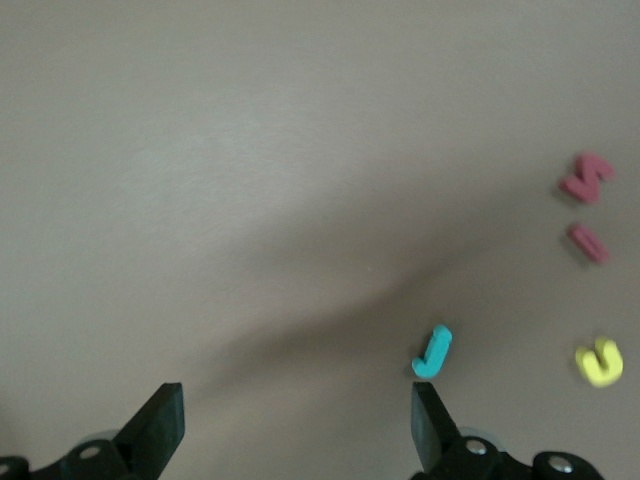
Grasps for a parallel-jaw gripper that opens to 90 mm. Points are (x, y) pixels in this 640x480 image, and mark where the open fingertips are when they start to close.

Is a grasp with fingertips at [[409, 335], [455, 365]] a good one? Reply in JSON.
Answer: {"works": true}

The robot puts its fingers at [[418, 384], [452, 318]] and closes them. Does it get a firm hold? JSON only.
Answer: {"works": true}

